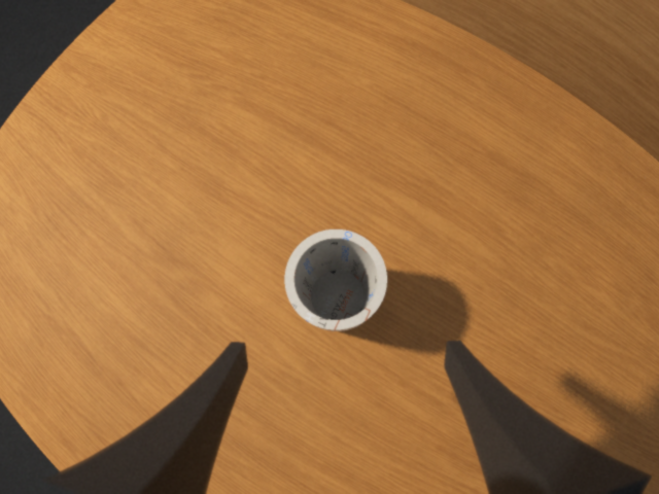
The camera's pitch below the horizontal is 75 deg.
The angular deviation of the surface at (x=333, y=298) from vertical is 90 deg.
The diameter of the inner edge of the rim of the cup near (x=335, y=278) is 3.9 cm.
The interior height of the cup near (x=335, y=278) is 6.3 cm.
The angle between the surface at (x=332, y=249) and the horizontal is 88 deg.
